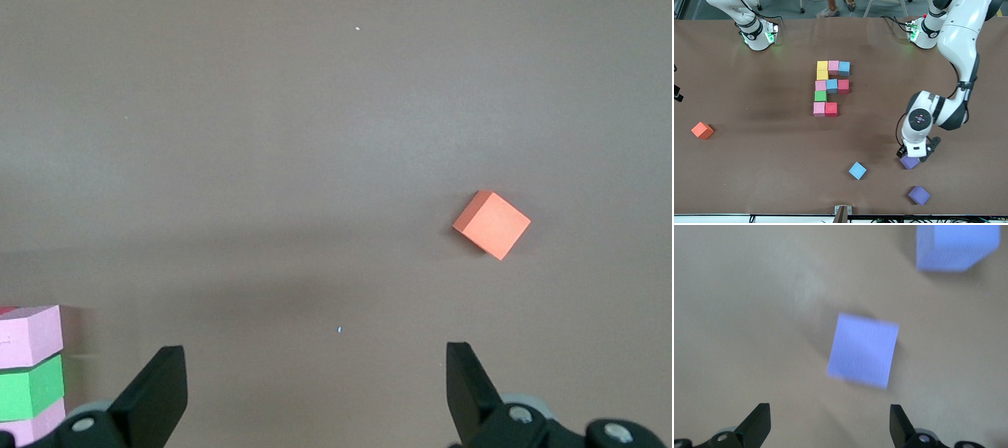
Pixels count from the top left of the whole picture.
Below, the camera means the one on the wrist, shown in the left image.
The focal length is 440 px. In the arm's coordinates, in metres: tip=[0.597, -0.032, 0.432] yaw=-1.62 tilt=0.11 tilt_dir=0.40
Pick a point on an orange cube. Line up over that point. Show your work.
Orange cube: pixel (492, 224)
Where the gripper would land: (351, 230)
Gap right in the image ≈ 0.173 m
Gap up in the image ≈ 0.011 m
Image right, in the arm's axes = (cos(yaw), sin(yaw)) = (cos(-1.62), sin(-1.62)) = (-0.049, -0.999)
Image up, in the arm's axes = (-sin(yaw), cos(yaw)) = (0.999, -0.049)
Move = gap right * image right + gap up * image up = 0.173 * (-0.049, -0.999) + 0.011 * (0.999, -0.049) = (0.003, -0.173) m
Target = tip + move = (0.597, -0.032) + (0.003, -0.173) = (0.600, -0.205) m
Distance to move = sqrt(0.003^2 + (-0.173)^2) = 0.173 m
Lined up before moving (within 0.02 m)? 0.173 >= 0.02, so no
